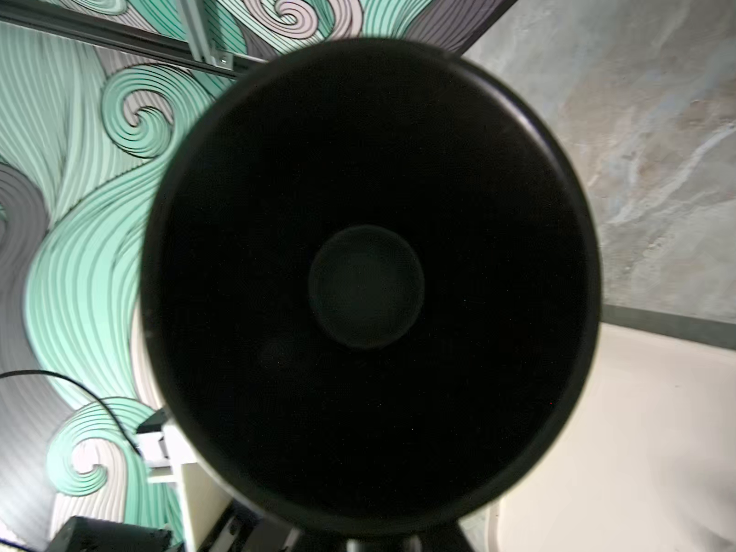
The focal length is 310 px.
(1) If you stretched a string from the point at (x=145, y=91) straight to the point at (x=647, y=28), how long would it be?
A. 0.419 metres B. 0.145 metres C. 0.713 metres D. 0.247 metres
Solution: C
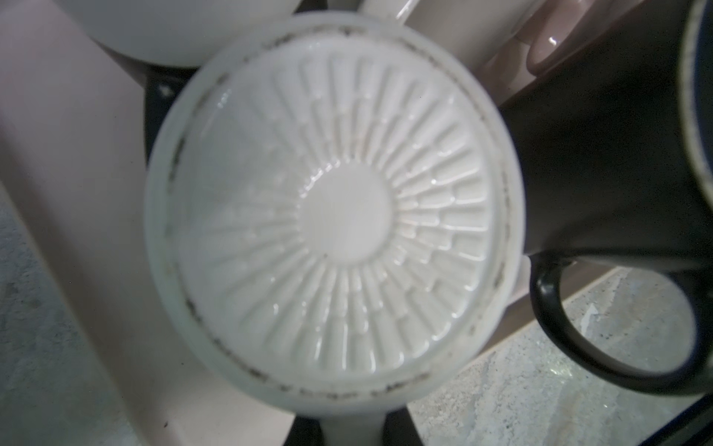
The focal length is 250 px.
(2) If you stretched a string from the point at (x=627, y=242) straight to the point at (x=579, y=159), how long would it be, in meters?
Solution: 0.026 metres
